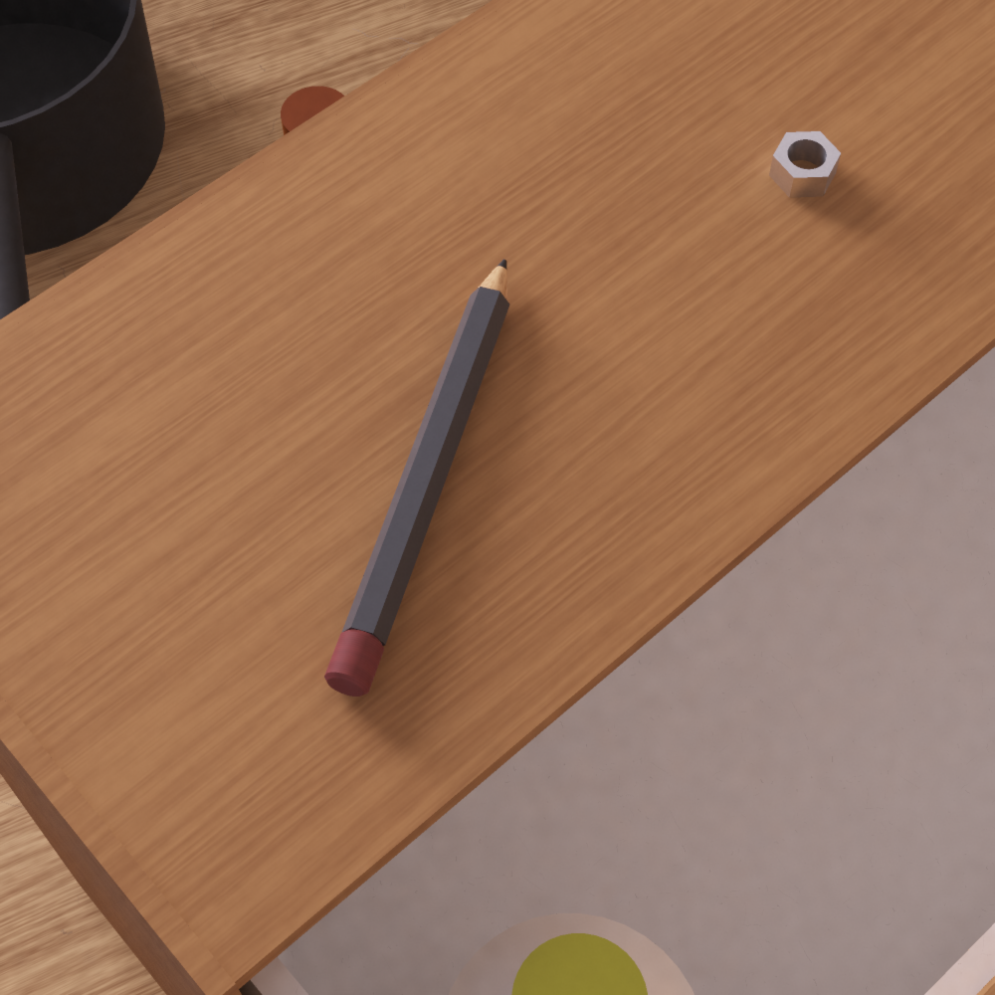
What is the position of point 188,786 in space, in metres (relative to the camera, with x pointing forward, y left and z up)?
(0.384, 0.069, -0.065)

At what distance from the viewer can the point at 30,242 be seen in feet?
2.870

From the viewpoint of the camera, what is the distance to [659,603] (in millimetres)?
406

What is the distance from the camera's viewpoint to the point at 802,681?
57.3 centimetres

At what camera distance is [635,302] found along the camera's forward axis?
1.477 ft

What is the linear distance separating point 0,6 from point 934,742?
2.191ft

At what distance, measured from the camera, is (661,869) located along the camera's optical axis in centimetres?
54.1

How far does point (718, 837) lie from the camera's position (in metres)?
0.546

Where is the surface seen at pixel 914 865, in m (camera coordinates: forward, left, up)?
(0.542, -0.132, -0.116)

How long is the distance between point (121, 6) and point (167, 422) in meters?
0.547

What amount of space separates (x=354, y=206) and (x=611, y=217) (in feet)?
0.229

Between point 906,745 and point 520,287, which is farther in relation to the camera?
point 906,745

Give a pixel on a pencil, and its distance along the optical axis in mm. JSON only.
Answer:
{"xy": [419, 490], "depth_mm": 410}

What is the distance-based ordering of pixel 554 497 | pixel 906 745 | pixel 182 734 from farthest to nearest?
pixel 906 745, pixel 554 497, pixel 182 734

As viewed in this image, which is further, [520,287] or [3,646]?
[520,287]

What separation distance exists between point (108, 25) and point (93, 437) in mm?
573

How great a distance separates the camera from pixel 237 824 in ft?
1.245

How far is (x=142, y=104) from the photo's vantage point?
2.862ft
